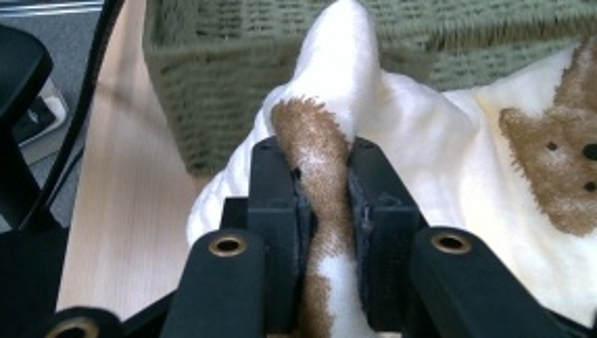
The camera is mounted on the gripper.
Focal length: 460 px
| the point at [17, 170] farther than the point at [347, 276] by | 0.386 m |
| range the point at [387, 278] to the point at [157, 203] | 0.247 m |
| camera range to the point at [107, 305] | 0.268 m |
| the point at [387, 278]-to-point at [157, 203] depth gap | 0.222 m |
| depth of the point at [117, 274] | 0.277 m |
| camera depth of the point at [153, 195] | 0.303 m |
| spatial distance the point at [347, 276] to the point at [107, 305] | 0.230 m |
